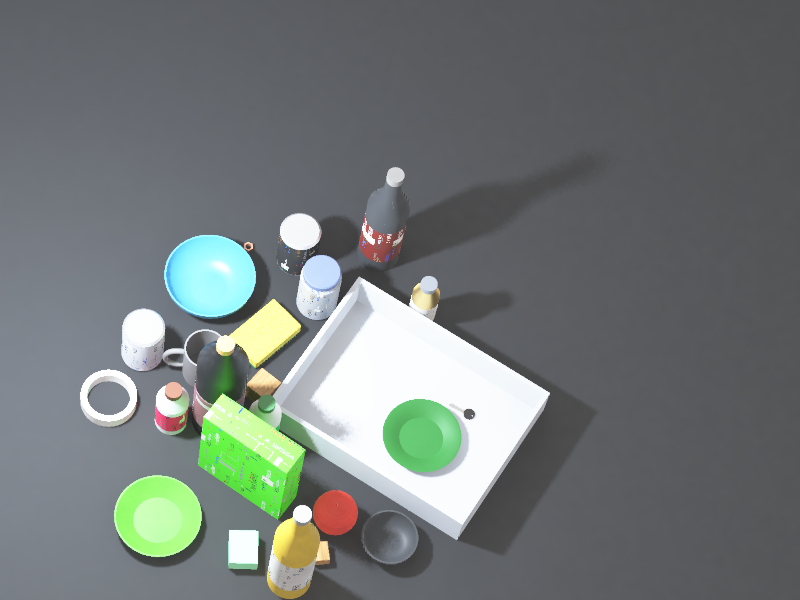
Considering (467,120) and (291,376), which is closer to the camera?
(291,376)

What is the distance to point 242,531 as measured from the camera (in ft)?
15.266

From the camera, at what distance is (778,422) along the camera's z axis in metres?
4.889

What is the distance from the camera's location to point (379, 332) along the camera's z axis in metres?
4.876

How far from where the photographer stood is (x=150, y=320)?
4.719 meters

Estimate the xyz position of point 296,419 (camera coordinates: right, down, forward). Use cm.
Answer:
(-18.0, 20.7, 470.5)

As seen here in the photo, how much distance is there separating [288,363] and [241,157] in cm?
42.4

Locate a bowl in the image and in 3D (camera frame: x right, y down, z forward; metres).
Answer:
(209, 276), at (-0.343, -0.042, 4.887)

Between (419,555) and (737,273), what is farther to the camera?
(737,273)

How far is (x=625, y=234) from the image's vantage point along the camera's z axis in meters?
5.024

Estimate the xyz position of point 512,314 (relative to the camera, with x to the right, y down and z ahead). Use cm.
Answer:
(20.4, 2.6, 492.5)

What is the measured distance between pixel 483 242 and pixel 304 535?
2.617 feet

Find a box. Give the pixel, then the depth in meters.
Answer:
[243, 549], 4.639 meters

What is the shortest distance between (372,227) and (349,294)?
5.04 inches

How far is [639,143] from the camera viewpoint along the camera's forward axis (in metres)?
5.113

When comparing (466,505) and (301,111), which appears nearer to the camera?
(466,505)

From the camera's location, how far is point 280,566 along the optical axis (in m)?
4.520

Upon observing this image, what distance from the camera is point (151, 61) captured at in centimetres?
507.3

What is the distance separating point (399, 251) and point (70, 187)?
0.611 meters
